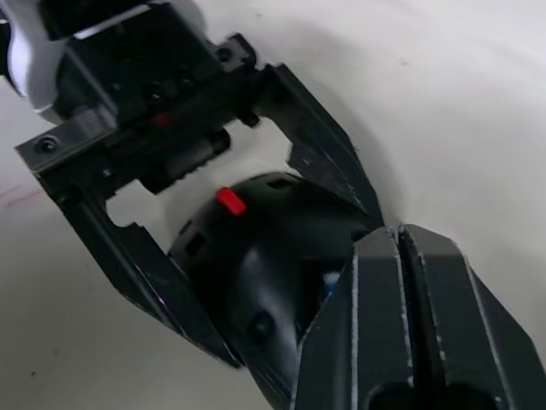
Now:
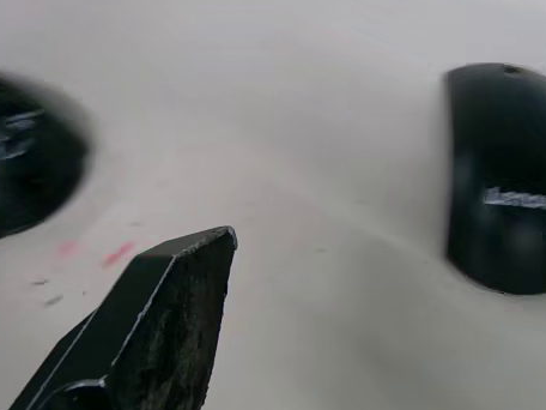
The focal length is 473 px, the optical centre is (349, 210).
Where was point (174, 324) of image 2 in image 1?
on the gripper
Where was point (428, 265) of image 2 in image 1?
out of view
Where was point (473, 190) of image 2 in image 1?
out of view
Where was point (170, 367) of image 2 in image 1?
on the gripper
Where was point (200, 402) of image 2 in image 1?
on the gripper
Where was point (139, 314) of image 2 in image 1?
on the gripper
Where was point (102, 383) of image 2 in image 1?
on the gripper
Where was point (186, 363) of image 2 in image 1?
on the gripper
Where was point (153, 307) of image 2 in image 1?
on the gripper
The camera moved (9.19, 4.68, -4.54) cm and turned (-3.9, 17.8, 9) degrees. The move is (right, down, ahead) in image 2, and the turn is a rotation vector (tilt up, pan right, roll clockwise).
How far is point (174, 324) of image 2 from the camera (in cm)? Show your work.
In image 1: it moves with the camera, so can't triangulate
Estimated depth: about 6.9 cm
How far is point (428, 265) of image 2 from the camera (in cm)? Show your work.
In image 1: out of view, so can't triangulate
Estimated depth: about 17.4 cm
